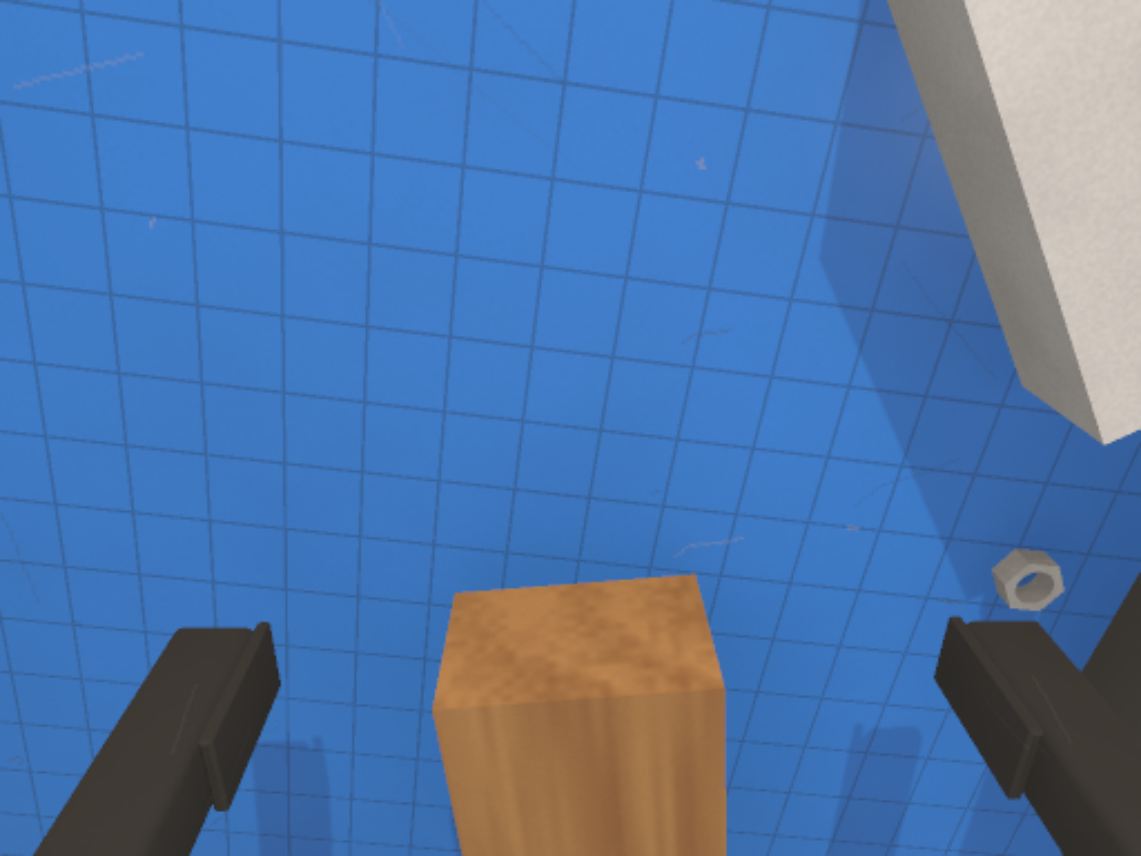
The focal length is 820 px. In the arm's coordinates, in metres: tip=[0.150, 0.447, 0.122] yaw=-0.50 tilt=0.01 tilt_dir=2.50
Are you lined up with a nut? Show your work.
Nut: pixel (1035, 589)
Spot straight below the gripper: (604, 565)
Offset right in the picture ≈ 0.078 m
Offset up in the picture ≈ -0.003 m
Picture right, in the arm's axes = (cos(yaw), sin(yaw)) = (cos(-0.50), sin(-0.50)) = (0.878, -0.479)
Picture up, in the arm's axes = (-sin(yaw), cos(yaw)) = (0.479, 0.878)
Move = offset right × picture right + offset up × picture up = 0.078 × (0.878, -0.479) + (-0.003) × (0.479, 0.878) = (0.067, -0.040) m
Goal = tip + move = (0.150, 0.447) + (0.067, -0.040) = (0.217, 0.407) m
Length of the move = √(0.067² + (-0.040)²) = 0.078 m
Lined up (within 0.02 m)? 0.078 ≥ 0.02, so no
